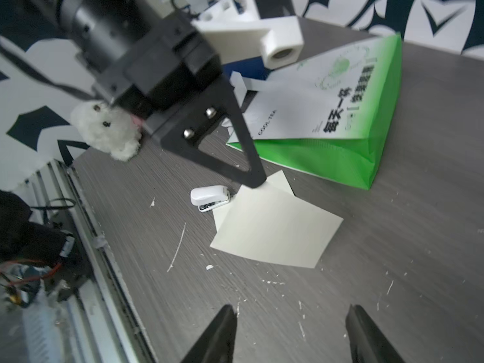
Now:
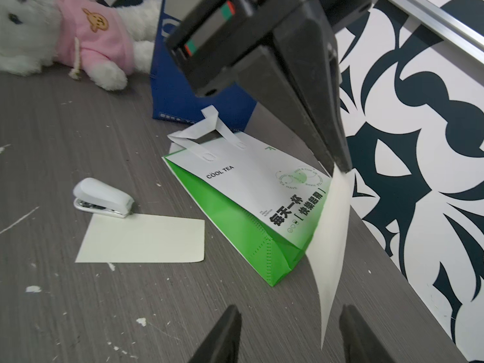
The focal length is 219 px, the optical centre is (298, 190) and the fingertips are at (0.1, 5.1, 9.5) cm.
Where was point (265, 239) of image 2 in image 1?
[337, 152]
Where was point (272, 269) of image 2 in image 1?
[359, 173]
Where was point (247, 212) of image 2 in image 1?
[303, 139]
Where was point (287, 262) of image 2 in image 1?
[366, 159]
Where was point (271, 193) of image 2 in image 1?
[316, 106]
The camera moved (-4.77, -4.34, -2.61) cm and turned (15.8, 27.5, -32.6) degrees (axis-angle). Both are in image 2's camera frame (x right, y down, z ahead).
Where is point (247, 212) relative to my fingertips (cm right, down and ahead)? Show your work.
In image 1: (303, 139)
Lens distortion: small
Corrected for the turn = (303, 139) rotated by (-15.8, -27.5, 32.6) degrees = (209, 177)
Disparity in x = 209 - 247 = -38 px
Pixels from centre = 209 - 298 = -89 px
Depth = (focal length * move right - pixels from centre * move ahead) / disparity = (219 * (-4.77) - (-89) * (-2.61)) / (-38) = (-1044.63 - 232.29) / (-38) = -1276.92 / (-38) = 33.6 cm
Right of the camera ~ -7.7 cm
Down from the camera ~ 3.1 cm
From the fingertips = (right, down, depth) - fingertips = (-7.7, 3.1, 33.6) - (0.1, 5.1, 9.5) = (-7.8, -2.0, 24.1) cm
Between the fingers? no
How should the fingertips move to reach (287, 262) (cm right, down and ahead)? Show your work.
In image 1: (366, 159)
Lens distortion: small
Corrected for the turn = (366, 159) rotated by (-15.8, -27.5, 32.6) degrees = (252, 229)
Disparity in x = 252 - 287 = -35 px
Pixels from centre = 252 - 298 = -46 px
Depth = (focal length * move right - pixels from centre * move ahead) / disparity = (219 * (-4.77) - (-46) * (-2.61)) / (-35) = (-1044.63 - 120.06) / (-35) = -1164.69 / (-35) = 33.3 cm
Right of the camera ~ -1.6 cm
Down from the camera ~ 10.2 cm
From the fingertips = (right, down, depth) - fingertips = (-1.6, 10.2, 33.3) - (0.1, 5.1, 9.5) = (-1.7, 5.1, 23.8) cm
Between the fingers? no
